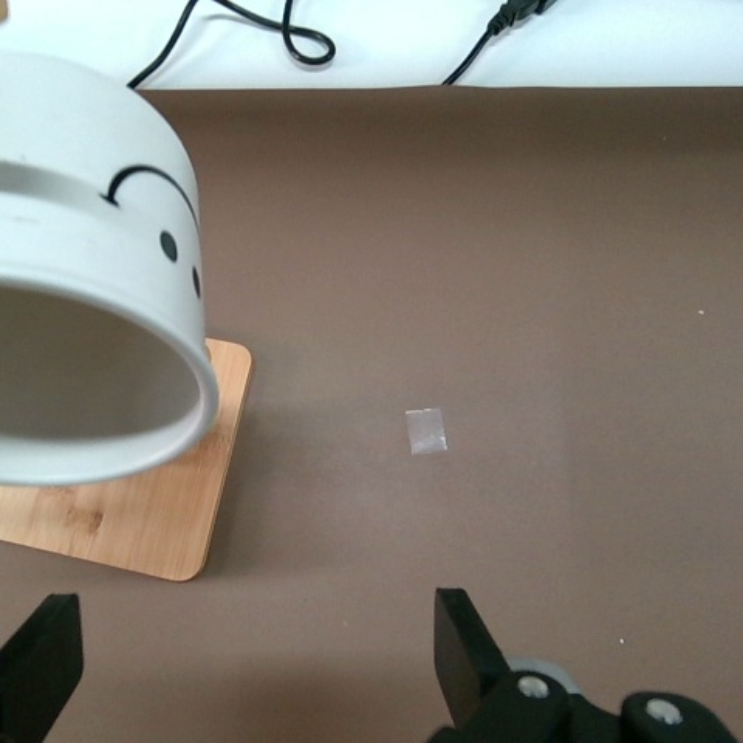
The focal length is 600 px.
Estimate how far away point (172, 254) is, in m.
0.147
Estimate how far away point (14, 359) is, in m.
0.173
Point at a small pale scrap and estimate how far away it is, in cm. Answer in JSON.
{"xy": [426, 432], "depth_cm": 40.5}
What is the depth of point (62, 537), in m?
0.378
